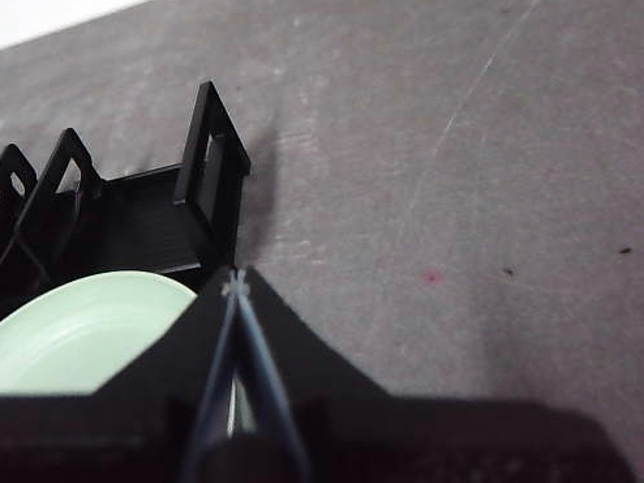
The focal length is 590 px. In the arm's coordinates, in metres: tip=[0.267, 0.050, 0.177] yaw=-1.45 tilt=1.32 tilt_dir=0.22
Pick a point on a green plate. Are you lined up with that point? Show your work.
Green plate: at (76, 340)
Going straight down, the gripper lands: below the image
Offset right in the image: about -0.147 m
Offset up in the image: about 0.121 m
Image right, in the arm's axes = (cos(yaw), sin(yaw)) = (cos(-1.45), sin(-1.45)) = (0.121, -0.993)
Image up, in the arm's axes = (-sin(yaw), cos(yaw)) = (0.993, 0.121)
Move = offset right * image right + offset up * image up = -0.147 * (0.121, -0.993) + 0.121 * (0.993, 0.121) = (0.102, 0.161) m
New position = tip + move = (0.267, 0.050) + (0.102, 0.161) = (0.369, 0.211) m
Length of the move = sqrt(0.102^2 + 0.161^2) = 0.191 m
Lined up (within 0.02 m)? 0.191 >= 0.02, so no
